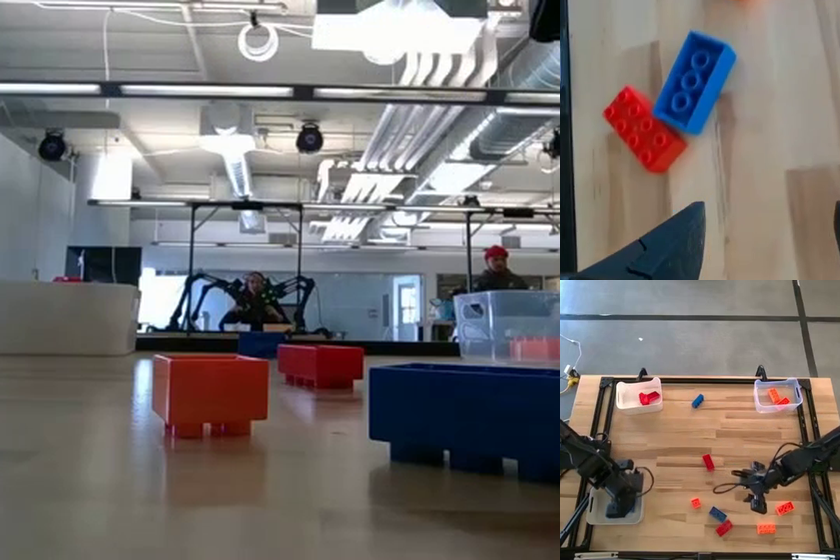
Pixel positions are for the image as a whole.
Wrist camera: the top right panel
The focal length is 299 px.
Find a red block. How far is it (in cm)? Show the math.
Position in the image: (644, 127)
Opposite edges: (615, 98), (672, 162)
Apparent size = sqrt((672 - 615)^2 + (162 - 98)^2) = 86 px
True size: about 6.3 cm
Depth = focal length * true size / apparent size = 299 * 6.3 / 86 = 21.9 cm
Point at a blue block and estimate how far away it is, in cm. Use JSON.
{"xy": [695, 78], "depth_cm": 20.7}
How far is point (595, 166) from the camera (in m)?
0.25
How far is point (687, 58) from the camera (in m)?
0.21
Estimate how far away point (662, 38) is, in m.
0.24
